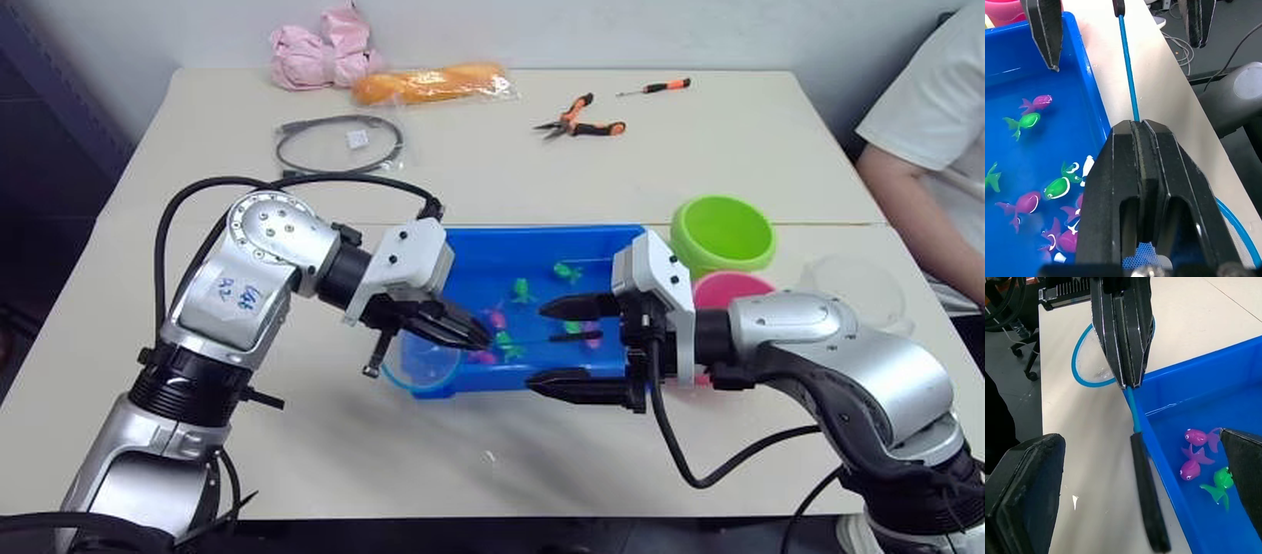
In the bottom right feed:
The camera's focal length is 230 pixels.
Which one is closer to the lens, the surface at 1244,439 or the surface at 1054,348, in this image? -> surface at 1244,439
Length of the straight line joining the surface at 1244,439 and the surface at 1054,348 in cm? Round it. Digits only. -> 45
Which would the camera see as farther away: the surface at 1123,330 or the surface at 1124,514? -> surface at 1124,514
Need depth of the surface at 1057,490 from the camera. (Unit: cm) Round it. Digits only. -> 9
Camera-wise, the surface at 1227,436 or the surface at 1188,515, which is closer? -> surface at 1227,436
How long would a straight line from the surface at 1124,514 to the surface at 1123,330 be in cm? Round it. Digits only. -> 19
